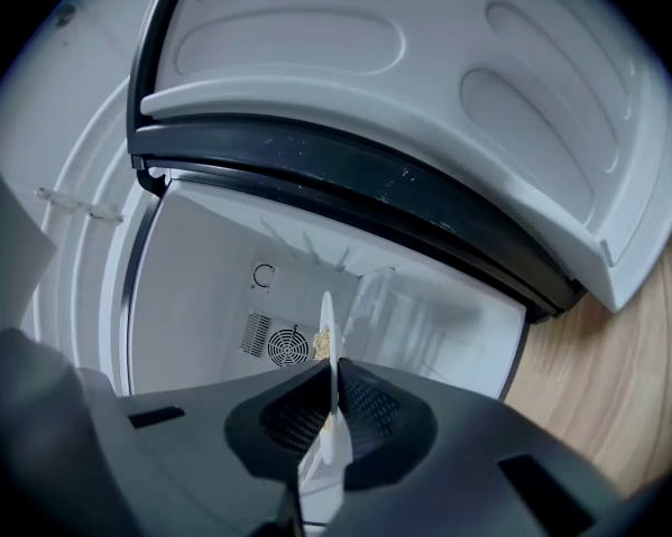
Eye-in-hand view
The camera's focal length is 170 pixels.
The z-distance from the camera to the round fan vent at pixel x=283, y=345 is 0.305 meters.
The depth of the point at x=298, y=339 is 0.309 meters.
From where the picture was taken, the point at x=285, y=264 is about 0.325 meters away.
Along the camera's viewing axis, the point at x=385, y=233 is 0.126 meters out.
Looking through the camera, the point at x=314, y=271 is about 0.325 meters away.
